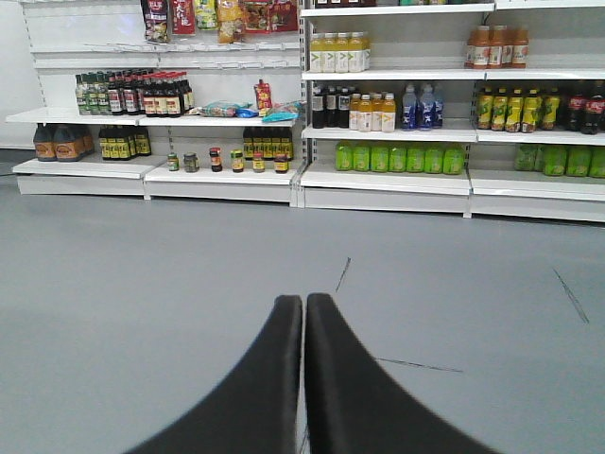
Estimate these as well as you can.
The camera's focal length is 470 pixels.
true distance pixel x=515, y=44 to pixel x=510, y=152 (m) ... 0.59
pixel x=515, y=44 depth (from camera) (m) ... 2.25
more distant of pixel x=216, y=106 / pixel x=52, y=102 ... pixel x=52, y=102
more remote of pixel x=284, y=146 and pixel x=571, y=427 ... pixel x=284, y=146
pixel x=14, y=60 camera range (m) ... 3.07
dist pixel x=52, y=102 to pixel x=284, y=146 (m) ... 1.63
